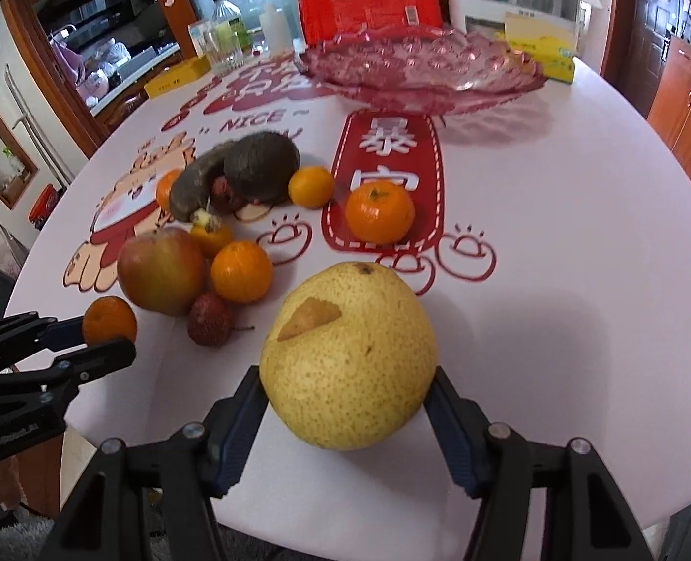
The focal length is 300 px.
Q: At which pixel can you see a lychee, and how far away, in cm?
A: (209,320), 16.6 centimeters
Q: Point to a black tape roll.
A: black tape roll not found
Q: Give the depth of the big yellow pear relative to the camera.
A: around 9.0 centimeters
